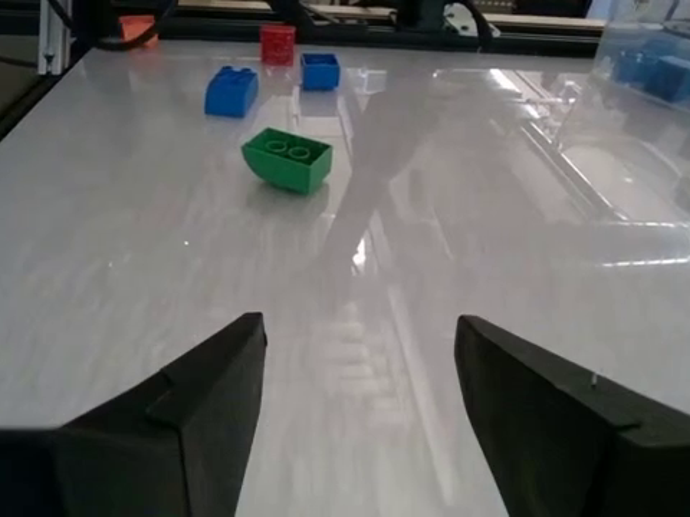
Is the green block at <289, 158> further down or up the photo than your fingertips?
up

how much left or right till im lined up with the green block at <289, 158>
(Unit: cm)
2.5 cm to the left

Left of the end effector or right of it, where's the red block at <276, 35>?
left

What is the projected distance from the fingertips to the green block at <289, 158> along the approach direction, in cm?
roughly 19.0 cm

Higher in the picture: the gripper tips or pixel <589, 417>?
the gripper tips

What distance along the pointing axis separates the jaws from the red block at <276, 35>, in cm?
roughly 39.8 cm

